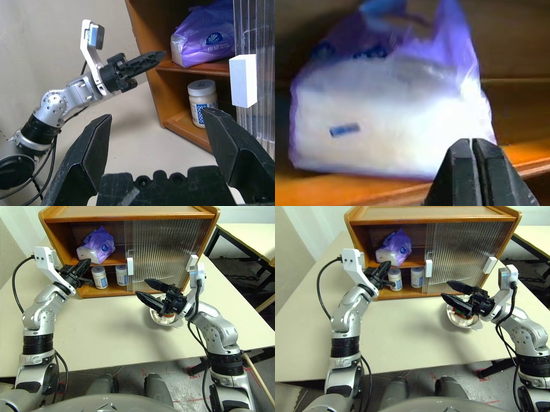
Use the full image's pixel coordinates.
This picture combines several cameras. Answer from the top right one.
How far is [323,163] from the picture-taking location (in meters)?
0.17

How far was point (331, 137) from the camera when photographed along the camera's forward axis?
16.5 cm

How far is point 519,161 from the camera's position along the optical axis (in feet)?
0.70

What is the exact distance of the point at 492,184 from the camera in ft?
0.25

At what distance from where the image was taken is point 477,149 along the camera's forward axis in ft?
0.31

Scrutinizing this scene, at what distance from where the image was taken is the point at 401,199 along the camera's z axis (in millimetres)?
167
